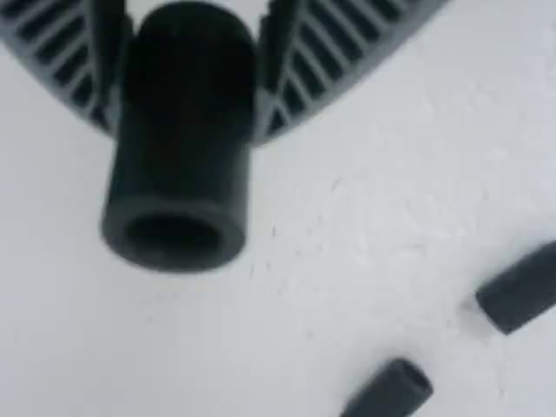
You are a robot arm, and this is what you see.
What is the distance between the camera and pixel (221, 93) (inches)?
Pixel (221, 93) has a depth from the camera of 2.5 inches.

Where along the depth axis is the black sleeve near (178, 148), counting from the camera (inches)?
The distance between the lens and the black sleeve near (178, 148) is 2.3 inches.

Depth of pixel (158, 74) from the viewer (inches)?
The distance from the camera to pixel (158, 74) is 2.4 inches.

